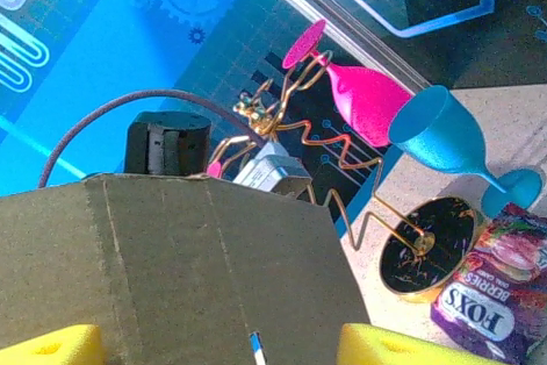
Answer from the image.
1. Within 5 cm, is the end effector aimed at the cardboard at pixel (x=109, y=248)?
yep
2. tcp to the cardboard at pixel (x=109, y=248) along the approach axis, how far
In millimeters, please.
20 mm
